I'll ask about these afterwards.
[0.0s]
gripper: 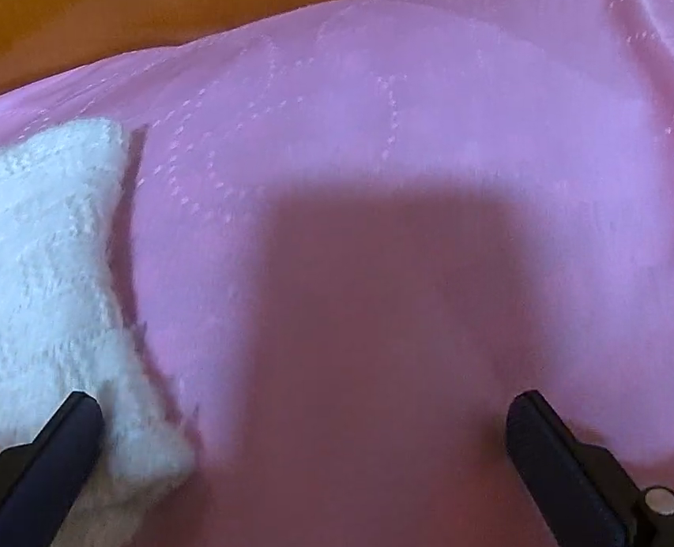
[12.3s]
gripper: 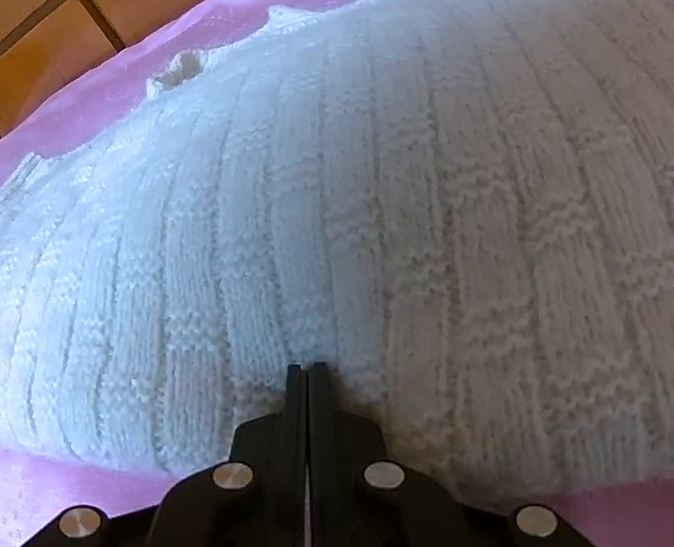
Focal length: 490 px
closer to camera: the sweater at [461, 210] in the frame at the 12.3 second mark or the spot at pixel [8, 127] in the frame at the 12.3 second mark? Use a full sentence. Out of the sweater at [461, 210] in the frame at the 12.3 second mark and the spot at pixel [8, 127] in the frame at the 12.3 second mark, closest to the camera is the sweater at [461, 210] in the frame at the 12.3 second mark.
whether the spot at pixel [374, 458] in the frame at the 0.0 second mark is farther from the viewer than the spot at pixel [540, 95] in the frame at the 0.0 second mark No
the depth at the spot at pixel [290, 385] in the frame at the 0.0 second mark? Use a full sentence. From where the picture was taken, the spot at pixel [290, 385] in the frame at the 0.0 second mark is about 12.3 centimeters away.
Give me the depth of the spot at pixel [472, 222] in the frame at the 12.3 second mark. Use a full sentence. The spot at pixel [472, 222] in the frame at the 12.3 second mark lies at roughly 10.9 centimeters from the camera.
